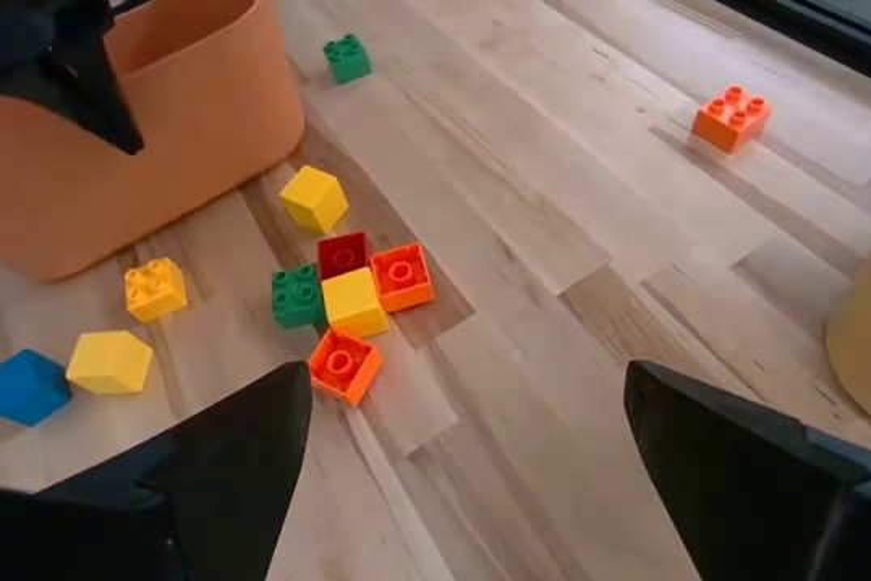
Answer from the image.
Input: If the robot pushed the yellow block located at x=107, y=371 sideways toward the small yellow brick located at x=311, y=193, would it push to the left or right, as seen by the camera?
a: left
b: right
Output: b
Input: Suppose the yellow block located at x=107, y=371 and the small yellow brick located at x=311, y=193 trade spots. Would the yellow block located at x=107, y=371 then be the one farther right in the image?
a: yes
b: no
Output: a
Input: Does the green block located at x=344, y=50 fail to be farther from the camera than the yellow block located at x=107, y=371?
a: yes
b: no
Output: b
Input: Consider two claims. First: the green block located at x=344, y=50 is farther from the lens than the yellow block located at x=107, y=371. Second: the yellow block located at x=107, y=371 is farther from the lens than the green block located at x=344, y=50. Which one is correct, the second claim or the first claim?
a: the second claim
b: the first claim
Output: b
